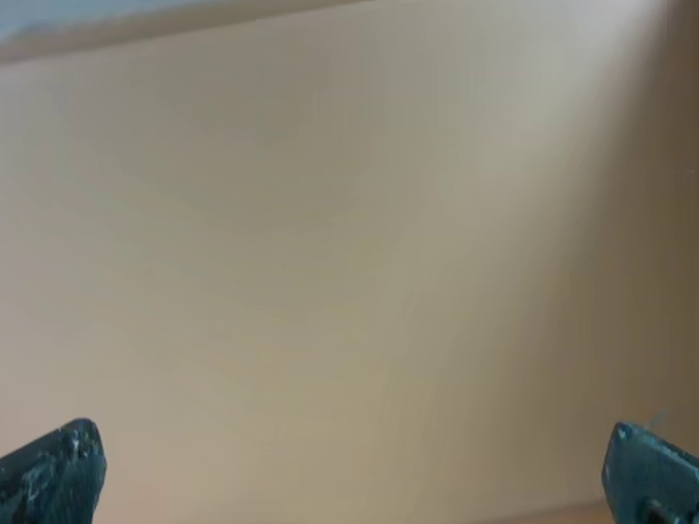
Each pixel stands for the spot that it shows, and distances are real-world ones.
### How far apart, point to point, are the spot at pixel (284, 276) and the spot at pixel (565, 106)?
Roughly 0.407 meters.

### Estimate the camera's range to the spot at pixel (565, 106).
Roughly 0.630 meters.

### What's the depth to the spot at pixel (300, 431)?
Roughly 0.722 meters.

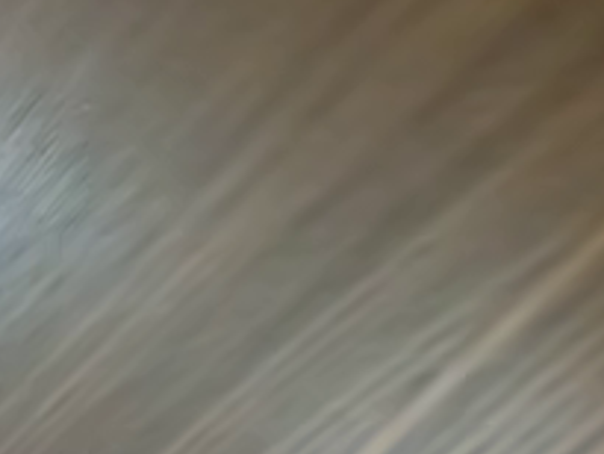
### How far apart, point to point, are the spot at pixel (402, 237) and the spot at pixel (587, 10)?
Roughly 0.043 meters.

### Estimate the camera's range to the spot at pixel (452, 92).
Roughly 0.131 meters.

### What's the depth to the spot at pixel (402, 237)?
Roughly 0.143 meters.

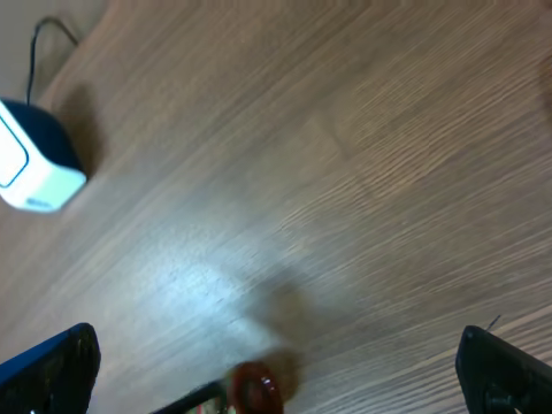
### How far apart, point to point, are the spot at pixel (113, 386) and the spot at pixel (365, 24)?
Roughly 0.476 meters.

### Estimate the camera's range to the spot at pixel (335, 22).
Roughly 0.320 meters.

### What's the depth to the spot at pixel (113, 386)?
Roughly 0.445 meters.

